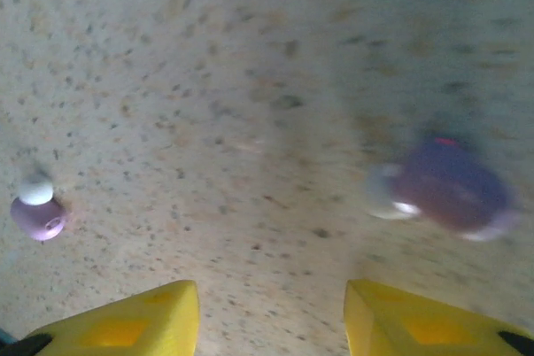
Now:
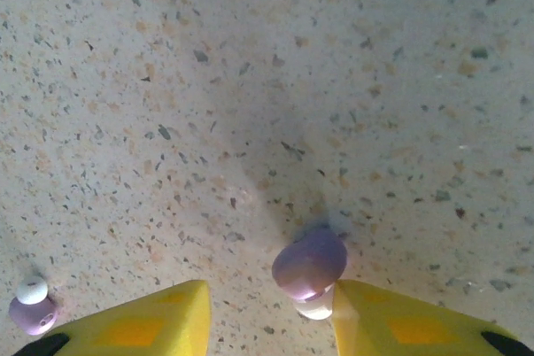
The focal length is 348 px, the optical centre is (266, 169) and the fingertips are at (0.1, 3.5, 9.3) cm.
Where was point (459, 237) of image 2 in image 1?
out of view
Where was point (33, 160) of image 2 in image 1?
[27, 20]
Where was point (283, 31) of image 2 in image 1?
out of view
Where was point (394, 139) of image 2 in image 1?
out of view
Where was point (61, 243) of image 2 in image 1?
[65, 132]
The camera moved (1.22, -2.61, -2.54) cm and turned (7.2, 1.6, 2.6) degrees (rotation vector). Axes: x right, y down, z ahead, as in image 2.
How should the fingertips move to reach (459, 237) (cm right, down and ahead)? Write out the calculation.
Same point in image 1: out of view, so can't triangulate
Depth by eye ≈ 8.2 cm
Right of the camera = (x − centre x) × depth ÷ focal length = (459 − 266) × 8.2 ÷ 348 = 4.5 cm
Down from the camera = (y − centre y) × depth ÷ focal length = (237 − 169) × 8.2 ÷ 348 = 1.6 cm
From the fingertips = (right, down, depth) − fingertips = (4.5, 1.6, 8.2) − (0.1, 3.5, 9.3) = (4.4, -1.9, -1.1) cm
Between the fingers? no
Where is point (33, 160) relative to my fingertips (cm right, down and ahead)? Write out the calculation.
Same point in image 1: (27, 20)
Lens distortion: small
Corrected for the turn = (27, 20) rotated by (-7.2, -1.6, -2.6) degrees = (18, 78)
Disparity in y = 78 − 160 = -82 px
Pixels from centre = 78 − 169 = -91 px
Depth = (focal length × move down − pixels from centre × move ahead) ÷ disparity = (348 × (-2.61) − (-91) × (-2.54)) ÷ (-82) = (-908.28 − 231.14) ÷ (-82) = -1139.42 ÷ (-82) = 13.9 cm
Right of the camera = (x − centre x) × depth ÷ focal length = (33 − 266) × 13.9 ÷ 348 = -9.3 cm
Down from the camera = (y − centre y) × depth ÷ focal length = (160 − 169) × 13.9 ÷ 348 = -0.4 cm
From the fingertips = (right, down, depth) − fingertips = (-9.3, -0.4, 13.9) − (0.1, 3.5, 9.3) = (-9.4, -3.9, 4.6) cm
Between the fingers? no
